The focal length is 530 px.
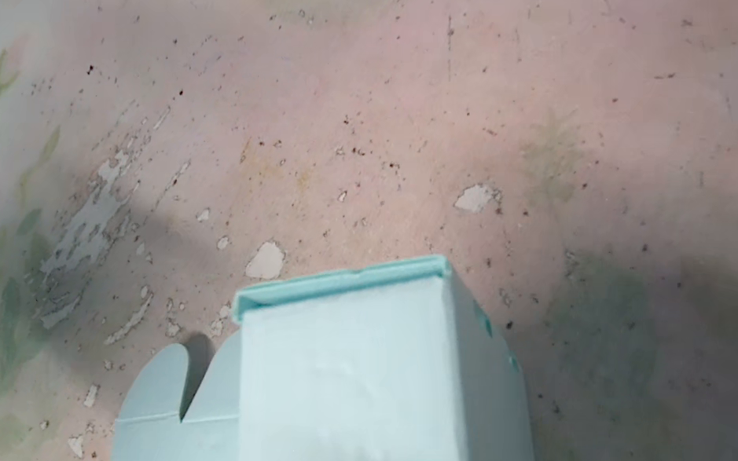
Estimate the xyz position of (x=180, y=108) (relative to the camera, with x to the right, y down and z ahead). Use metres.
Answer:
(-0.110, -0.065, 0.323)

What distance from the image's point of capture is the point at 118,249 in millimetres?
311

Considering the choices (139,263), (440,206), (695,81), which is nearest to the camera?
(695,81)

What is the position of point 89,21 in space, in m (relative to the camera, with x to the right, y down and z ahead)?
(-0.211, -0.145, 0.424)

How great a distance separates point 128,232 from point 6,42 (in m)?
0.306

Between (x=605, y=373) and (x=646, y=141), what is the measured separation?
2.87 inches

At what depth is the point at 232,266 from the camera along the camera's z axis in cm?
25.7

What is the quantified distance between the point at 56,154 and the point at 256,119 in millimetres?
191

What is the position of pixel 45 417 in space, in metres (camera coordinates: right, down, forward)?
(-0.184, 0.101, 0.296)

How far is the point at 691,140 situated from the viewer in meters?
0.170

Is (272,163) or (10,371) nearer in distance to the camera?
(272,163)

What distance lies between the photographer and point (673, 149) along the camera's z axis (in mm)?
172

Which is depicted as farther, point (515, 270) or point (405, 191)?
point (405, 191)

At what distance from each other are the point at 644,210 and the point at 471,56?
0.094 meters

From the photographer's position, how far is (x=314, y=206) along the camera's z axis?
24.2 cm

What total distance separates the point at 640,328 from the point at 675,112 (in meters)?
0.068

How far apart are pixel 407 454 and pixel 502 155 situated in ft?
0.481

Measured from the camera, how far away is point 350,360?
8.3 centimetres

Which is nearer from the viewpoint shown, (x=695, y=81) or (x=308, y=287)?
(x=308, y=287)

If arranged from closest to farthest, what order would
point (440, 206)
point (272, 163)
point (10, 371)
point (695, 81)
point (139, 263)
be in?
point (695, 81) < point (440, 206) < point (272, 163) < point (139, 263) < point (10, 371)

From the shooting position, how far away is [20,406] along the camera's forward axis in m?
0.312

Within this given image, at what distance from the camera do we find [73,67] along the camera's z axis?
1.359 feet

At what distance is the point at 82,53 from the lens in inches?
16.29
